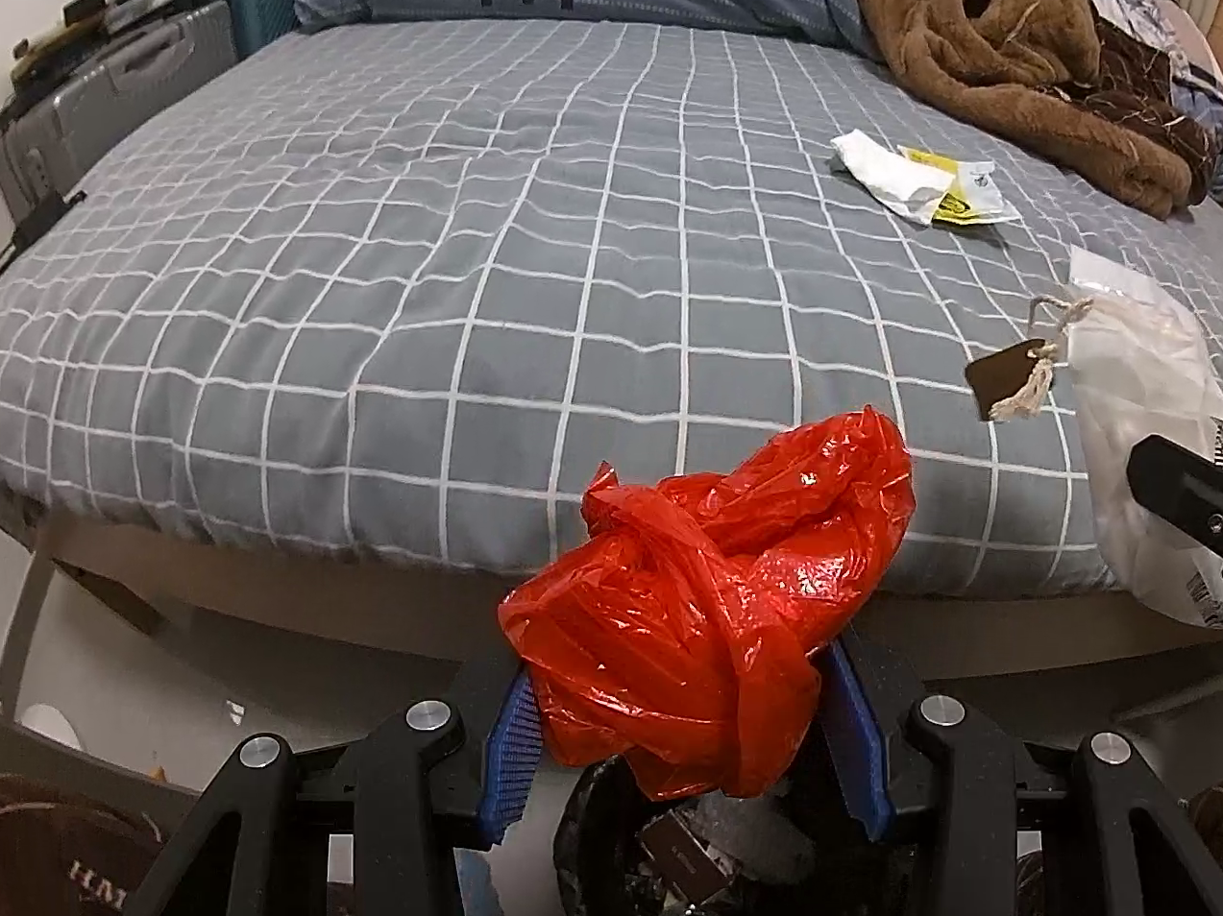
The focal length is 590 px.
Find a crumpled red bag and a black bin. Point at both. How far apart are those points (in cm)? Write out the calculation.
Crumpled red bag: pixel (717, 601), depth ≈ 8.4 cm
Black bin: pixel (592, 908), depth ≈ 32.4 cm
Difference across the image ≈ 29.9 cm
Depth difference = 32.4 − 8.4 = 24.0 cm
Straight-line distance = √(difference across the image² + depth difference²) = √(29.9² + 24.0²) = 38.3 cm
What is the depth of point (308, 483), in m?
0.228
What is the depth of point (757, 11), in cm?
72.3
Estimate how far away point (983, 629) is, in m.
0.352
